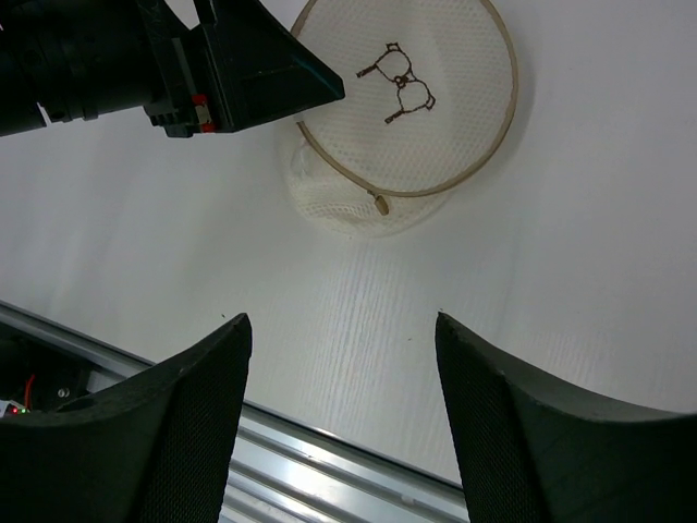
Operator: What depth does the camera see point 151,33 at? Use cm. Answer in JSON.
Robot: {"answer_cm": 20.4}
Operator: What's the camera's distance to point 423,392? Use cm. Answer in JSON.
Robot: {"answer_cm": 32.6}
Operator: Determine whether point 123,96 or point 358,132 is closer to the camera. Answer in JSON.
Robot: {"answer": "point 123,96"}
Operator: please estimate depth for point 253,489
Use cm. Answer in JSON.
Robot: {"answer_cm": 36.6}
